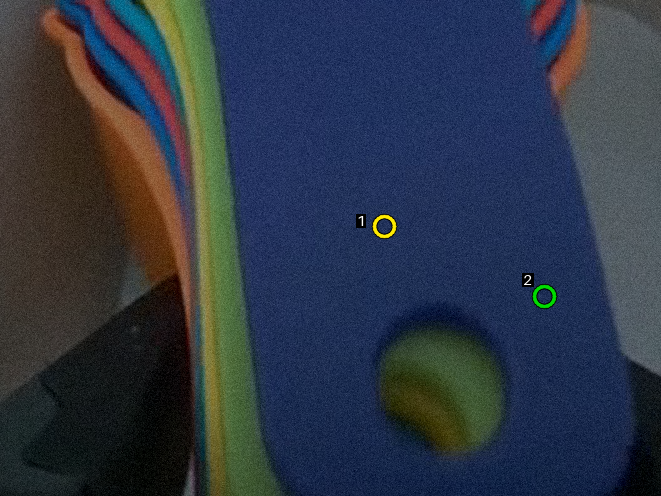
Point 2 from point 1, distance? That's roughly 1.7 centimeters.
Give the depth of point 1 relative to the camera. 8.4 centimeters.
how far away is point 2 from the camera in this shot Maybe 7.9 centimeters.
